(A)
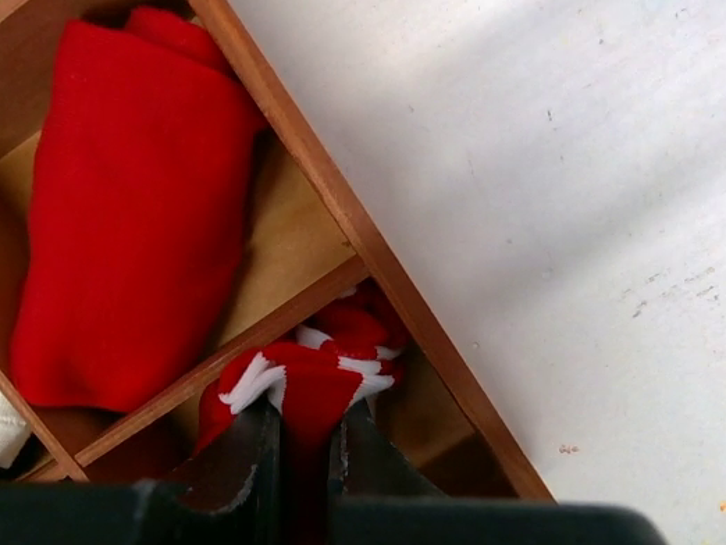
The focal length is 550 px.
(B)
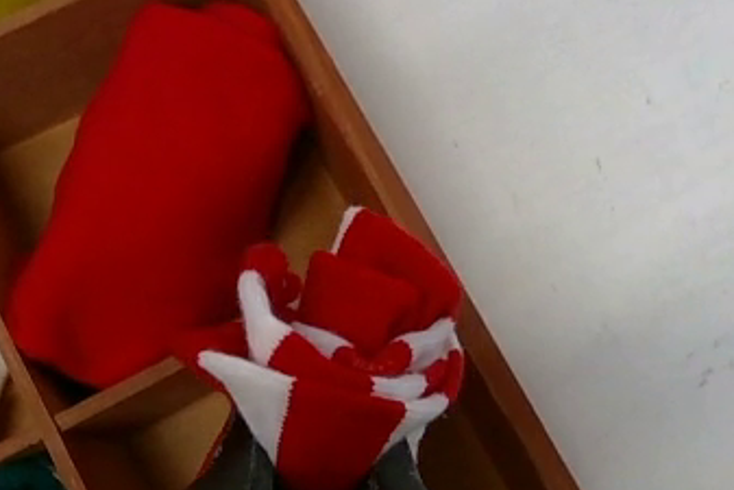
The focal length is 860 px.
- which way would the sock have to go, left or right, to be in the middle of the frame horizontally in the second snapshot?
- right
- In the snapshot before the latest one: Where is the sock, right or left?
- left
